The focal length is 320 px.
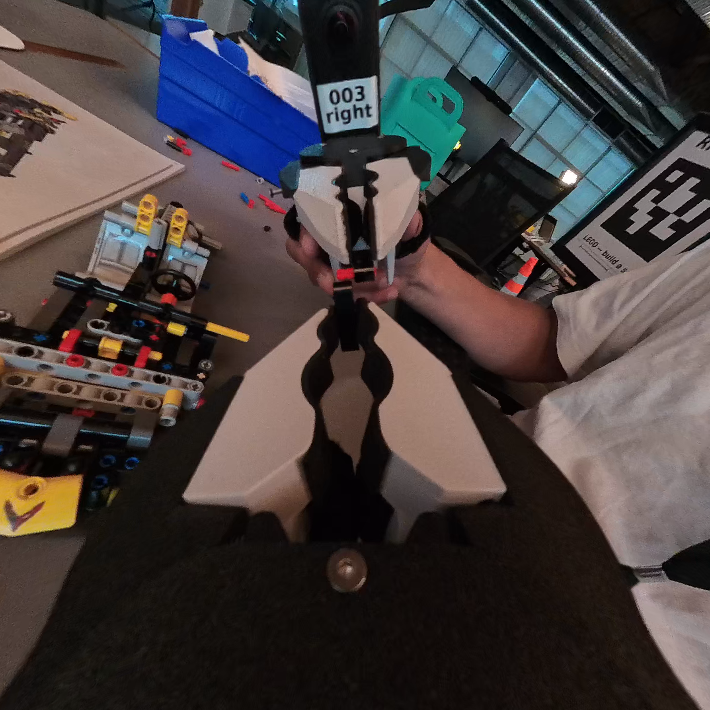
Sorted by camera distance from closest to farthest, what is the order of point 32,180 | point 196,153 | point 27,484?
point 27,484, point 32,180, point 196,153

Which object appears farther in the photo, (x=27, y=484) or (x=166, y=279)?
(x=166, y=279)

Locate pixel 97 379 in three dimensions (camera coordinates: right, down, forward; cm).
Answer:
(-11.4, 1.0, 14.1)

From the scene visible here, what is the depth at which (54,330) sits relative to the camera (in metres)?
0.155

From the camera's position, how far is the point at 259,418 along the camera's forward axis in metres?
0.082

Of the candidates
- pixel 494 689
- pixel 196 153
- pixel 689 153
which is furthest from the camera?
pixel 689 153

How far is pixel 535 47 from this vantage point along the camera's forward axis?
4.758 m

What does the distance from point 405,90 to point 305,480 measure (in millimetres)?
1415

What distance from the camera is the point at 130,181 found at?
11.04 inches

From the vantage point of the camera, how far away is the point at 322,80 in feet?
0.652

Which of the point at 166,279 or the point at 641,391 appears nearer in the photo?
the point at 166,279

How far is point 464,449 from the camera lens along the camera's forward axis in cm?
7.5

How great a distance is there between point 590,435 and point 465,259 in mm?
812

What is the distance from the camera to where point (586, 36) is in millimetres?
3982

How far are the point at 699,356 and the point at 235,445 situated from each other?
1.139 ft

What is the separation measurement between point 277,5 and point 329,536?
713.8cm

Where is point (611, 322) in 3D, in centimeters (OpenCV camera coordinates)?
(27.2, -3.5, 34.4)

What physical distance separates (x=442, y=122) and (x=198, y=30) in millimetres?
984

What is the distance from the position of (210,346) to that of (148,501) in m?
0.127

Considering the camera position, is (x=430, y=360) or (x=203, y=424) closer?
(x=203, y=424)

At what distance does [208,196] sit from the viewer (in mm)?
342

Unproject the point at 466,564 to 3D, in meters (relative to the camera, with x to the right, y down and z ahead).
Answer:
(0.017, 0.033, 0.051)

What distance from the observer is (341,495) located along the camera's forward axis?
19.5 cm
